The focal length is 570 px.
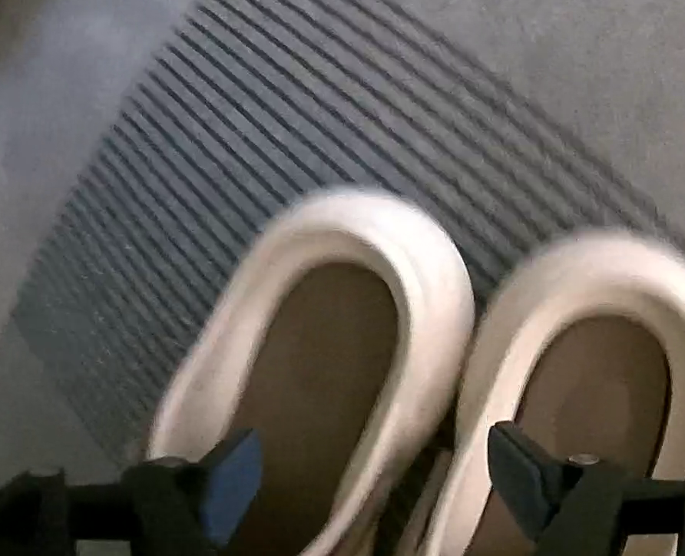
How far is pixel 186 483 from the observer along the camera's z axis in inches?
3.90

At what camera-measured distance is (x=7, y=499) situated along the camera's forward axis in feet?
0.256

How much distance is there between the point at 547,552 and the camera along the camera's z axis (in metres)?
0.065

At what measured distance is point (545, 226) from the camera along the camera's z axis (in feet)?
0.686

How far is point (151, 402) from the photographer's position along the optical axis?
0.916ft

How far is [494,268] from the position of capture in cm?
21.5

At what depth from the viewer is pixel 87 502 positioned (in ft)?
0.275
